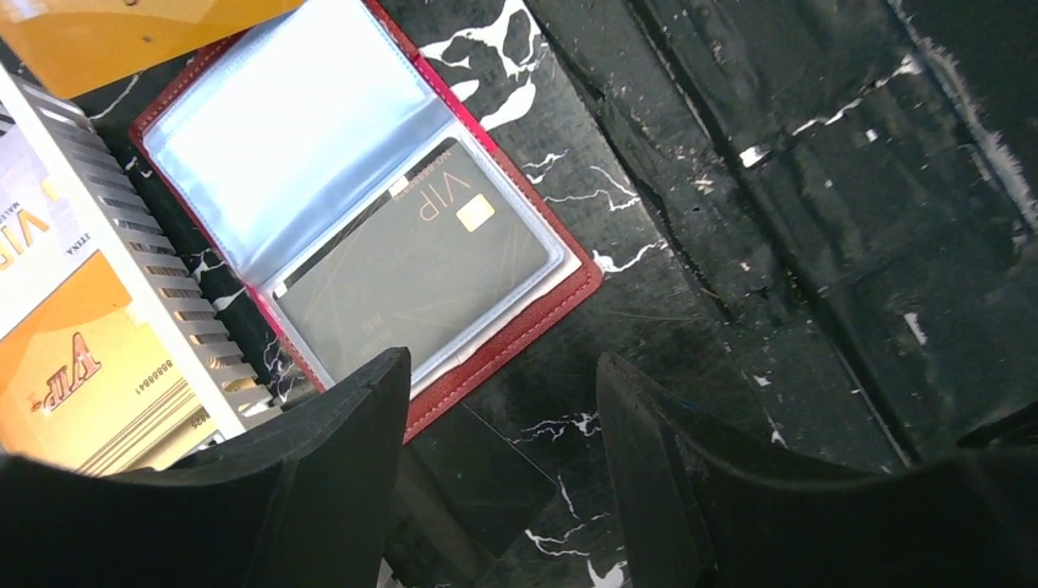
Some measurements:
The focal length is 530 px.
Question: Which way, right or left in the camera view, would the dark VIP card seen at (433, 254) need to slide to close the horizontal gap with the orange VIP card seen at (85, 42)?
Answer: Left

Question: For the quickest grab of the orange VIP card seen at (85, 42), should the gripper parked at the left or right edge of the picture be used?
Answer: Left

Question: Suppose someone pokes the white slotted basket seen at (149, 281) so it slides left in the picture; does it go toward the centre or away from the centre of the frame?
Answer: Away from the centre

